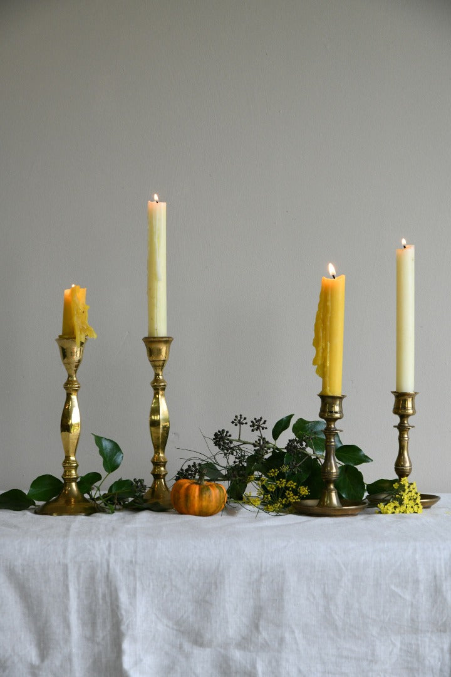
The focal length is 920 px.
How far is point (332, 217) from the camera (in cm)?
143.0
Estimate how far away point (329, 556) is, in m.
0.96
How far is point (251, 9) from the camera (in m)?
1.45
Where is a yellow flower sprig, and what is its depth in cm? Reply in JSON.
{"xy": [274, 491], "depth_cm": 115.0}
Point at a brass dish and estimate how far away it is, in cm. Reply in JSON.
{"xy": [328, 509], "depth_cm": 107.2}
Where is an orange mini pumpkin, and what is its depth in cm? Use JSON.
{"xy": [198, 497], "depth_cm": 109.0}
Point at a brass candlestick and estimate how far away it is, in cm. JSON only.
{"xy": [69, 439], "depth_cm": 114.4}
